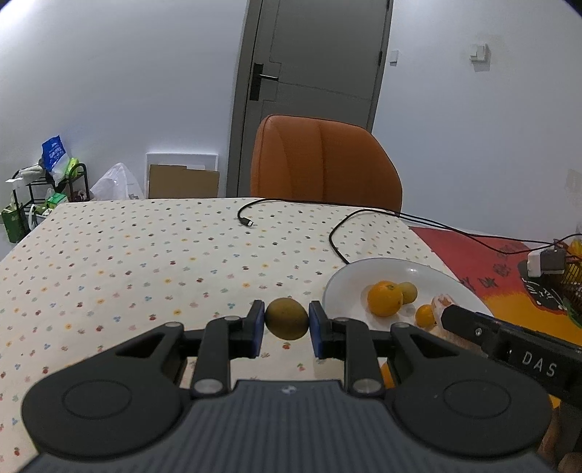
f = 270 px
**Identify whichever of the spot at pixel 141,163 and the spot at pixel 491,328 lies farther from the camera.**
The spot at pixel 141,163.

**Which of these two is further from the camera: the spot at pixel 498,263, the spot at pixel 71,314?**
the spot at pixel 498,263

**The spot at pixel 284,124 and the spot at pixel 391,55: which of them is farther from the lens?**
The spot at pixel 391,55 is further.

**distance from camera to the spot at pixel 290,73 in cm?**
Depth: 138.3 cm.

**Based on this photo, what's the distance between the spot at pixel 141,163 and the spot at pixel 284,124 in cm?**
The distance is about 130.7 cm.

